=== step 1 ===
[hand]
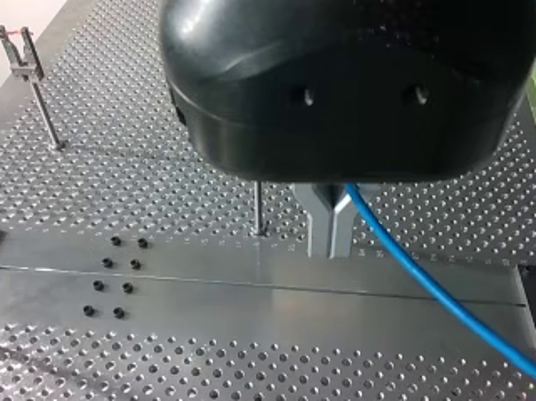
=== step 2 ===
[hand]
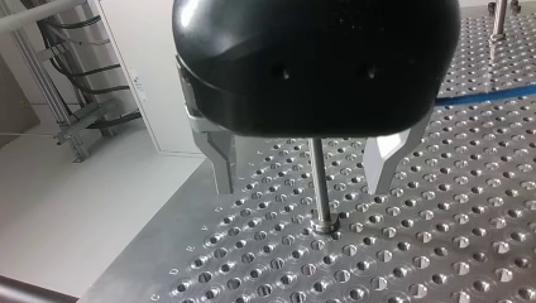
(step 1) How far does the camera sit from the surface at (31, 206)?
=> ~61.9 cm
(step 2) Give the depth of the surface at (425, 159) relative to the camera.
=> ~29.7 cm
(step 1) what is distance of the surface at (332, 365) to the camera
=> ~47.6 cm
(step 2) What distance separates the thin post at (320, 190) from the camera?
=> ~23.7 cm
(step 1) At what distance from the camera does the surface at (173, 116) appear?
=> ~74.2 cm
